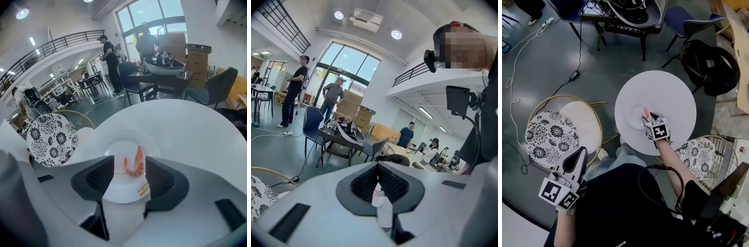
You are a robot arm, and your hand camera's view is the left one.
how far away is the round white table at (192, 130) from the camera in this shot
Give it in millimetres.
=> Somewhere near 153 millimetres.
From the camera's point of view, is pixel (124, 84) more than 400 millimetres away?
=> yes
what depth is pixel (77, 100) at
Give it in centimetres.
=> Approximately 329.1 centimetres.
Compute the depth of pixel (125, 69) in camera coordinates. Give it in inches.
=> Pixel (125, 69) sits about 39.9 inches away.
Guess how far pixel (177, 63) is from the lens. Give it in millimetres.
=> Maybe 428 millimetres.
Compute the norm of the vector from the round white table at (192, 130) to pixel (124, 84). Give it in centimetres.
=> About 116.5 centimetres apart.
